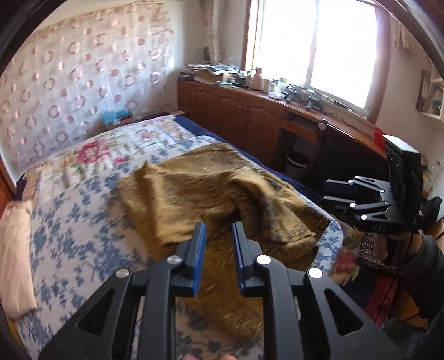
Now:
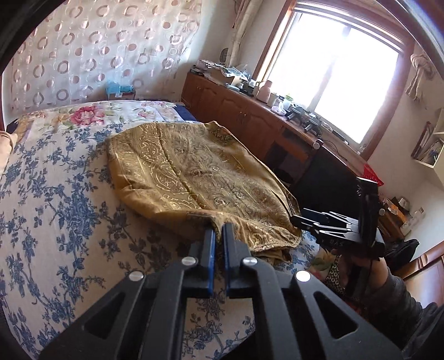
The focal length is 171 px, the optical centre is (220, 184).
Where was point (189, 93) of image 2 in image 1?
[184, 100]
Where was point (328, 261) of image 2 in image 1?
[357, 238]
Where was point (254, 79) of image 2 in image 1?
[244, 69]
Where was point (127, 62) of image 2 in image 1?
[115, 88]
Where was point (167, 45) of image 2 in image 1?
[149, 61]
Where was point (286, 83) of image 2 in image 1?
[275, 66]
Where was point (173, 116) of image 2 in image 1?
[175, 129]
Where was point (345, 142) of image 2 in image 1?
[349, 109]
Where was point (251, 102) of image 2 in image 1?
[247, 94]
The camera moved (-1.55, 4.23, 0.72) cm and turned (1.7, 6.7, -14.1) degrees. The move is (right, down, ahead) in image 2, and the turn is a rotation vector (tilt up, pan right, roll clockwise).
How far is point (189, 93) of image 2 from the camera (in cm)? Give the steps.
Same point in image 1: (184, 100)
Lens distortion: too large to triangulate
Estimated depth ≈ 196.4 cm
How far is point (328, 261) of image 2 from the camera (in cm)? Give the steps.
Same point in image 1: (357, 238)
Lens distortion: too large to triangulate
Estimated depth ≈ 53.7 cm
